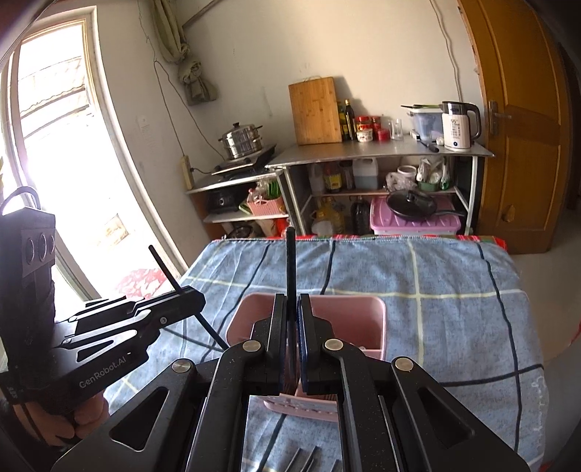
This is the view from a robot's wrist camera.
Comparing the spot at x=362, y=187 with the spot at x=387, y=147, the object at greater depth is the spot at x=362, y=187.
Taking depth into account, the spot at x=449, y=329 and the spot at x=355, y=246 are 268 mm apart.
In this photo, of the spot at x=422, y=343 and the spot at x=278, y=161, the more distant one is the spot at x=278, y=161.
